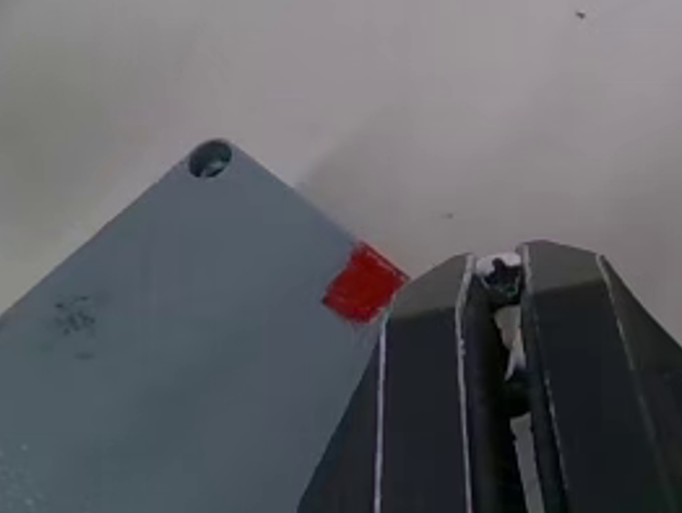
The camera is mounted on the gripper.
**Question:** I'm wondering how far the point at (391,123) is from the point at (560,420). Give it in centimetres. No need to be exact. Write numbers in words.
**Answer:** Fifteen centimetres

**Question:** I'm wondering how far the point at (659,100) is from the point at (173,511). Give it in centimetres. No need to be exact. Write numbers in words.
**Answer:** Thirteen centimetres

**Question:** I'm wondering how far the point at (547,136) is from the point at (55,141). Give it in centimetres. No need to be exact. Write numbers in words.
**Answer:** Ten centimetres

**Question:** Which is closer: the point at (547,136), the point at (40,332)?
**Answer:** The point at (40,332)

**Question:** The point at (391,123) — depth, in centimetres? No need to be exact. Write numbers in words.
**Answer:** Twenty-one centimetres

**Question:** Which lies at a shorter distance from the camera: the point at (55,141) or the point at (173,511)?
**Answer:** The point at (173,511)

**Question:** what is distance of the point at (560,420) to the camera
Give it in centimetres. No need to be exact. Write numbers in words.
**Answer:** Seven centimetres

